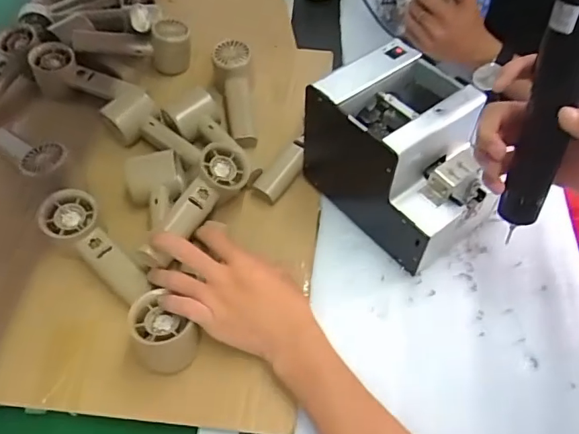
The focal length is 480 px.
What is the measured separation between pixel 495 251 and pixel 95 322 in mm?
441

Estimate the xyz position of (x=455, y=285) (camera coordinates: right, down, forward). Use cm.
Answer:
(17.3, 7.1, 50.3)

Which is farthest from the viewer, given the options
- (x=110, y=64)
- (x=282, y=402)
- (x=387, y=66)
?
(x=110, y=64)

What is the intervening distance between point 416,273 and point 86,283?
352 millimetres

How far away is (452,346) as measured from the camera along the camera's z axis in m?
0.47

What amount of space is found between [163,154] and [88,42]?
9.50 inches

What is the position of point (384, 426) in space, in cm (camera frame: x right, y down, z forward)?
(7.6, 16.7, 38.7)

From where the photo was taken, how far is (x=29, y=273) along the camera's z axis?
1.705ft

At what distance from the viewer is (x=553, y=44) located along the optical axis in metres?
0.34

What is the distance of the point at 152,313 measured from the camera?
1.436 ft

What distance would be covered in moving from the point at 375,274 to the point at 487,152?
0.585 ft

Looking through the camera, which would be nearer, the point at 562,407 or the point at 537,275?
the point at 562,407

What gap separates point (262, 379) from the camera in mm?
441

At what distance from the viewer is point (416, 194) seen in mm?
482

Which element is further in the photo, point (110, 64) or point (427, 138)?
point (110, 64)

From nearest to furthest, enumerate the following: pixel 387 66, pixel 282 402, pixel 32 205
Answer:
pixel 282 402 < pixel 387 66 < pixel 32 205

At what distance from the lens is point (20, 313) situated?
0.51 metres

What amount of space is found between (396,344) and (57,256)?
369 mm

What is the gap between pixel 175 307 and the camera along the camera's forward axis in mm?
423

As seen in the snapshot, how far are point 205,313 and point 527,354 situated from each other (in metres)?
0.30

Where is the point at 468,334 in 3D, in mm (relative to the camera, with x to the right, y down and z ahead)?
(175, 115, 474)

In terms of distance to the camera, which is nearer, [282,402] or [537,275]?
[282,402]

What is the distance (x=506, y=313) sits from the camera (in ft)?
1.57
